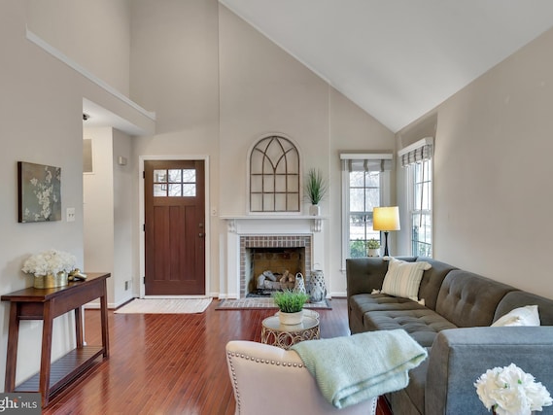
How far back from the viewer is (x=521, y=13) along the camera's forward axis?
2.10m

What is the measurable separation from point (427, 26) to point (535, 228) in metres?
1.65

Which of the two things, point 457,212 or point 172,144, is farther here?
point 172,144

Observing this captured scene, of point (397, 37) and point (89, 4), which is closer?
point (397, 37)

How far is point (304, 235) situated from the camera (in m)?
5.22

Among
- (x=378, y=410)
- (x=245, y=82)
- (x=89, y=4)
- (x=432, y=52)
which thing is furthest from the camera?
(x=245, y=82)

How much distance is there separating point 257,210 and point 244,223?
0.26 meters

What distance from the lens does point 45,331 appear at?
2.53m

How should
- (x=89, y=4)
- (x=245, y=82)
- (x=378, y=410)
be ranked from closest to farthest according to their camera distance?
(x=378, y=410) < (x=89, y=4) < (x=245, y=82)

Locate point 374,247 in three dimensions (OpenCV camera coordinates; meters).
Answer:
(1.27, 0.51, 4.64)

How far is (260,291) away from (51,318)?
327cm

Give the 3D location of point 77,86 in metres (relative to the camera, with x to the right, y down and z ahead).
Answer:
(-1.87, -1.14, 3.44)

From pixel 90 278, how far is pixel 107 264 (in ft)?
5.92

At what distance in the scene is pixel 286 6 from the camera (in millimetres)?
3984

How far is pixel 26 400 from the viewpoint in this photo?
244cm

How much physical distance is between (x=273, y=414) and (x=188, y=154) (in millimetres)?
4535

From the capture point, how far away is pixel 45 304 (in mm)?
2566

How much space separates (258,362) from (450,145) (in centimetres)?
302

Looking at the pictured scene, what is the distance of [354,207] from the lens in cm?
535

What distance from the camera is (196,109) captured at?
536 cm

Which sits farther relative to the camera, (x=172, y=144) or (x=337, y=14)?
(x=172, y=144)

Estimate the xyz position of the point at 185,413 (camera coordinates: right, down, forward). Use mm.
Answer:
(-598, 1350, 2384)

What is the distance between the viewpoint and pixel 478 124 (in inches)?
115
